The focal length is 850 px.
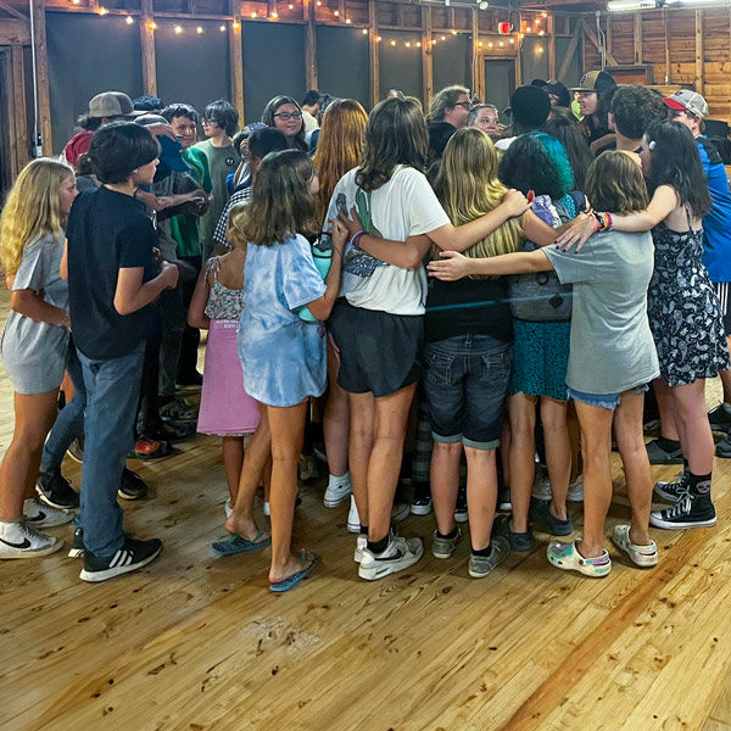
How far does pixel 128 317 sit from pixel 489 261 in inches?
46.8

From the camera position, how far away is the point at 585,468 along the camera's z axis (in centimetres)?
283

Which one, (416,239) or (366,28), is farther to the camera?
(366,28)

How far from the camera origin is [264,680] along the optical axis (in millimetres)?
2322

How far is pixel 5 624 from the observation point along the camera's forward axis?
2623mm

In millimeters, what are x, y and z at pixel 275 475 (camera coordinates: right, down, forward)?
(-293, 360, 2777)

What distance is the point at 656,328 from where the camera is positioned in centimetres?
319

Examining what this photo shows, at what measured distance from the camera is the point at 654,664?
2361 mm

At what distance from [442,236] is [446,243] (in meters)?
0.02

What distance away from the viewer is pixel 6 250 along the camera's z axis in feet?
9.74

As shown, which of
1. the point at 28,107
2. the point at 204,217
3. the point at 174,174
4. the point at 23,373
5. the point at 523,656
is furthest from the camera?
the point at 28,107

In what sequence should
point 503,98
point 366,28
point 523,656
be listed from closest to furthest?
point 523,656
point 366,28
point 503,98

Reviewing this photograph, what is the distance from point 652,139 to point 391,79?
30.5 feet

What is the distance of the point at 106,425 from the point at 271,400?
0.59m

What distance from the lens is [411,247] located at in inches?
104

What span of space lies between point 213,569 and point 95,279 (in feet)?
3.50

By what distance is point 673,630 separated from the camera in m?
2.53

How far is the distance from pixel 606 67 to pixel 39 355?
1286cm

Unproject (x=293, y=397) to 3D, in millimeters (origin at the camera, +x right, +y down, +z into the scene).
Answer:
(-231, 103, 2709)

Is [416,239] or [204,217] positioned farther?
[204,217]

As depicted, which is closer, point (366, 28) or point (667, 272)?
point (667, 272)

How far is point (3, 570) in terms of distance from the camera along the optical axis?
2.95 meters

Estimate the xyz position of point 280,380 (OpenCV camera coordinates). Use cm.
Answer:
(-27, 5, 270)
